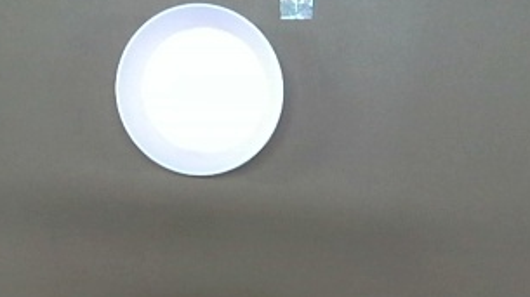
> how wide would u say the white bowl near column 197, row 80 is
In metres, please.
That'd be about 0.125 metres.
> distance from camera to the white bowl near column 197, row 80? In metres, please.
The depth is 0.513 metres.
